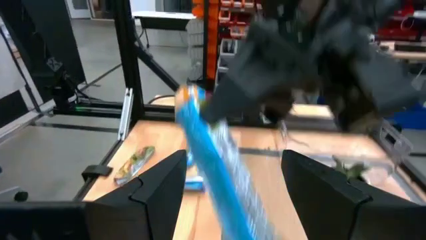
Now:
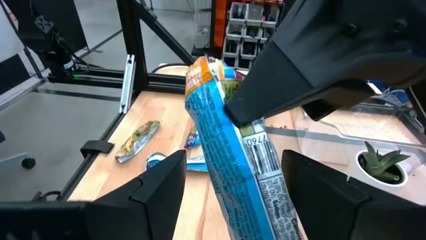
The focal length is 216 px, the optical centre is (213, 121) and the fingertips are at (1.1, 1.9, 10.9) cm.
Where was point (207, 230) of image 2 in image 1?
[197, 239]
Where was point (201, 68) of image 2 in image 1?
[183, 92]
